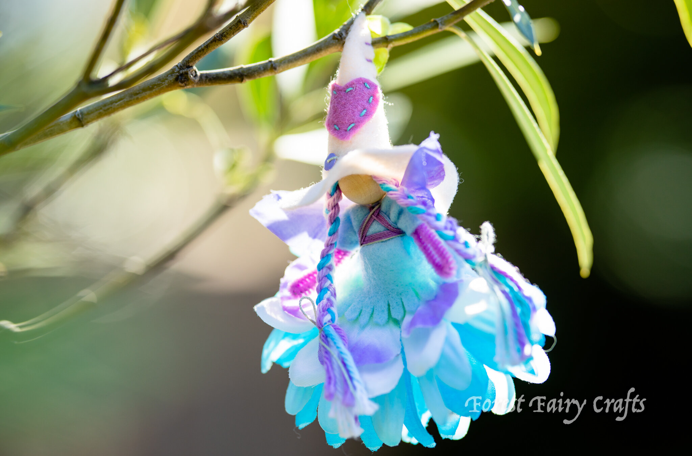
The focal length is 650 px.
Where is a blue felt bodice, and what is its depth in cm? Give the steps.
Location: (382, 268)
Edge pixels: (382, 199), (384, 322)
Apparent span = sqrt((384 - 382)**2 + (322 - 199)**2) = 123 px
Real span ~ 3.5 cm
Depth = focal length * real span / apparent span = 650 * 3.5 / 123 = 18.5 cm
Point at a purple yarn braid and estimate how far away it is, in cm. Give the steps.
Location: (335, 334)
Edge pixels: (330, 189), (355, 423)
Apparent span = sqrt((355 - 330)**2 + (423 - 189)**2) = 235 px
Real span ~ 6.0 cm
Depth = focal length * real span / apparent span = 650 * 6.0 / 235 = 16.6 cm
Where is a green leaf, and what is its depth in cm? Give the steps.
Location: (543, 160)
Edge pixels: (456, 27), (589, 272)
Apparent span = sqrt((589 - 456)**2 + (272 - 27)**2) = 279 px
Real span ~ 8.6 cm
Depth = focal length * real span / apparent span = 650 * 8.6 / 279 = 20.0 cm
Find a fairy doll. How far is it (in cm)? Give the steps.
Location: (392, 286)
Edge pixels: (354, 20), (434, 446)
Apparent span = sqrt((434 - 354)**2 + (446 - 20)**2) = 433 px
Real span ~ 11.9 cm
Depth = focal length * real span / apparent span = 650 * 11.9 / 433 = 17.9 cm
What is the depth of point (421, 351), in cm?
16.2
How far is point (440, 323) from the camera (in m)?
0.163
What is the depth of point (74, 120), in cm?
16.7
